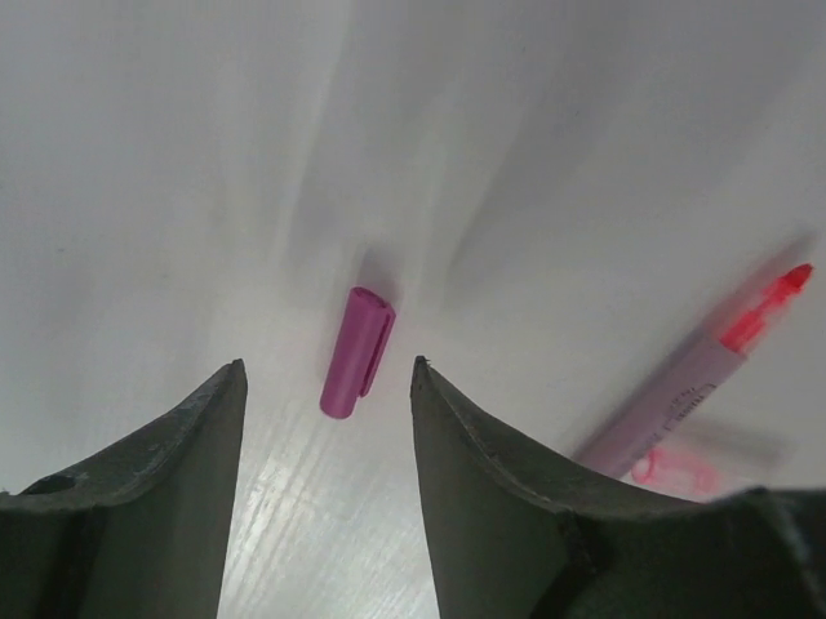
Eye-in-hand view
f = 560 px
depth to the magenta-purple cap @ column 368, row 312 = 6 inches
